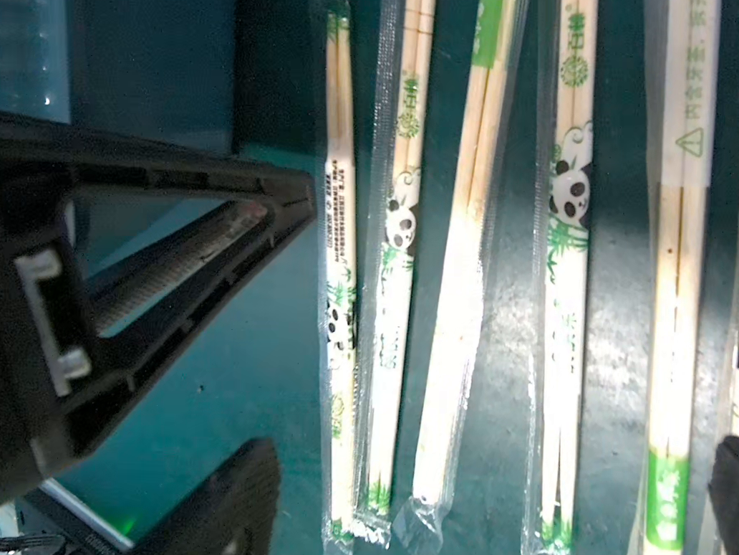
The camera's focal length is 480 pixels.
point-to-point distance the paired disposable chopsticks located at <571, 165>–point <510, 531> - 0.125 metres
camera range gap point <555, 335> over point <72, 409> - 0.030 metres
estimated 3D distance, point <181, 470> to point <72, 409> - 0.208 metres
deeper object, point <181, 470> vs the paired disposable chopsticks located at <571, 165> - point <181, 470>
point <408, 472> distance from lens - 0.205 metres
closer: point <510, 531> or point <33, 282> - point <33, 282>
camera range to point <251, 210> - 0.147 metres
